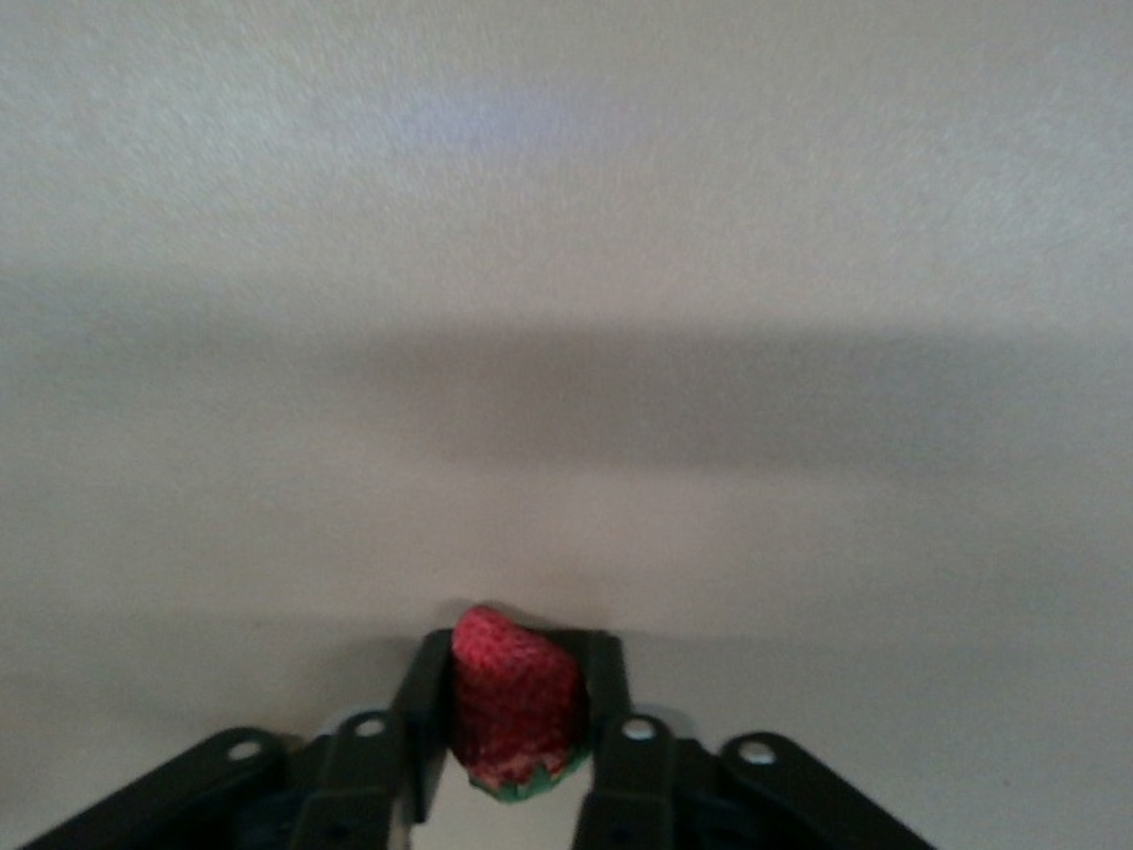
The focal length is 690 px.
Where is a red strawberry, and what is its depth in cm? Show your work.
Location: (521, 686)
Edge pixels: (519, 627), (519, 799)
Span in the image = 799 - 627 = 172 px
Physical span ≈ 3.3 cm
Distance from the camera = focal length * physical span / span in the image = 690 * 3.3 / 172 = 13.2 cm
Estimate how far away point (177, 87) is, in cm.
12.3
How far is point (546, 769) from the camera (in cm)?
13.6
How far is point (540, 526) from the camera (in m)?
0.15
